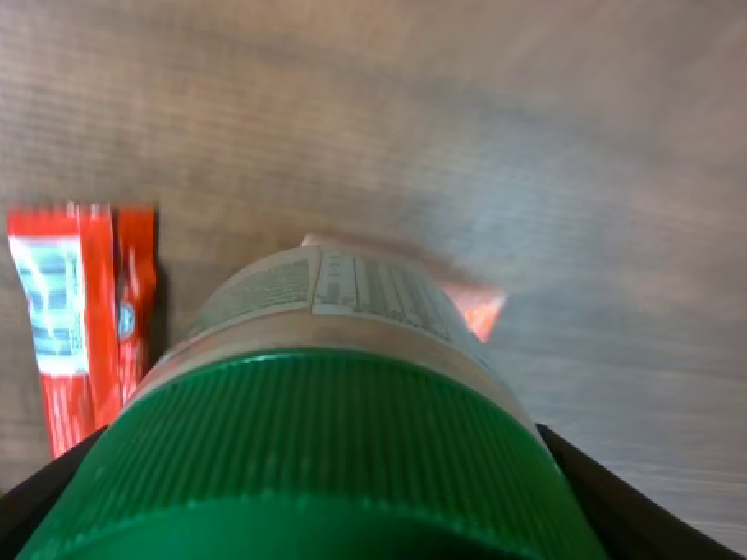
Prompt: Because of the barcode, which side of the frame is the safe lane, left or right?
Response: right

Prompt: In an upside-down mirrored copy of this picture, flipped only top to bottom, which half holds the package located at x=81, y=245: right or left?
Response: left

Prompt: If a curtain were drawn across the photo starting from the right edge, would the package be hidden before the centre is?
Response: no

